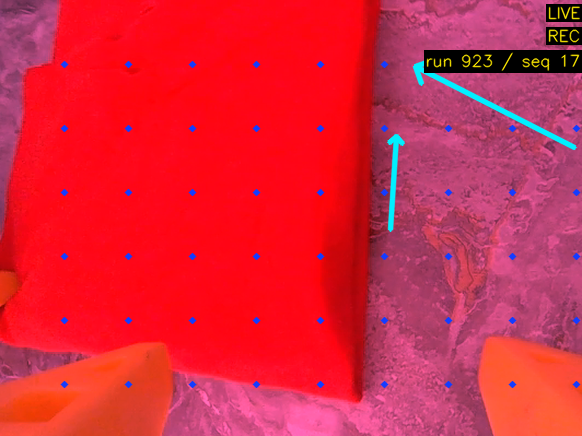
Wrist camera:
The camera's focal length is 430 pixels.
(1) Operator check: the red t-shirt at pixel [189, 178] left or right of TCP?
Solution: left
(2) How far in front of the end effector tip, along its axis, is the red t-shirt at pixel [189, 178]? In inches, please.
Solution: approximately 5.3 in
